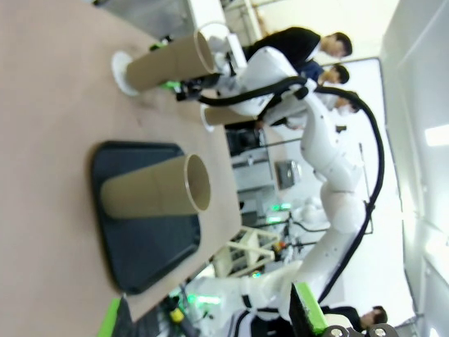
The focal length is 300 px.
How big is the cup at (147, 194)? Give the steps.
Actual size ≈ 17.0 cm
Endpoints: (102, 206), (208, 180)
Apparent size = √((208 - 102)² + (206 - 180)²) = 109 px
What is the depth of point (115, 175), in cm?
49.8
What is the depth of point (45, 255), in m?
0.346
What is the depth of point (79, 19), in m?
0.452
